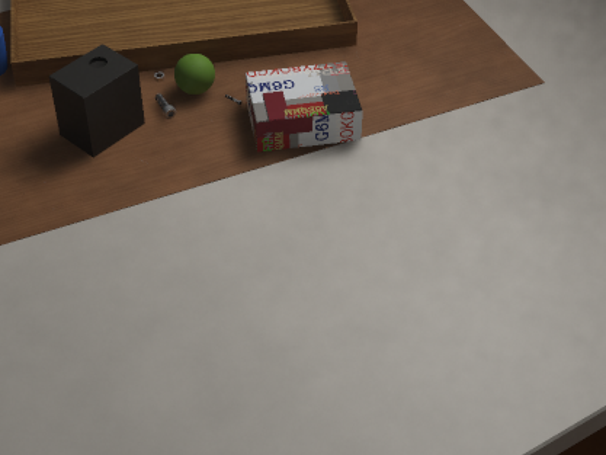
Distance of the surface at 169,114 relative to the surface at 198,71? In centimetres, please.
4.9
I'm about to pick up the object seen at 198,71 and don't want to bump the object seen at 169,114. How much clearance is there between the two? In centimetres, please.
1.8
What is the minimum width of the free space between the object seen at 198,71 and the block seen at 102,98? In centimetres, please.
4.8
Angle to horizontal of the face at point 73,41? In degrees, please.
0
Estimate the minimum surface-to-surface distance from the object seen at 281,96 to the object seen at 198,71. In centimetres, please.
3.4
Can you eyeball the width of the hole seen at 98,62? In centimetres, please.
1.7
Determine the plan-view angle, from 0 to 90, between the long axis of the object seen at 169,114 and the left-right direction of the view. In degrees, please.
61
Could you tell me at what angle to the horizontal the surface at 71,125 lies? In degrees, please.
90
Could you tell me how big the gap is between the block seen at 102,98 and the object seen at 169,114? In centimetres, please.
1.9
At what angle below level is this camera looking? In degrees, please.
46
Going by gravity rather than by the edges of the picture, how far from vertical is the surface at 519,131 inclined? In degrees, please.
90
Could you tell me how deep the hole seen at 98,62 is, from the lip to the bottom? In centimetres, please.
0.4
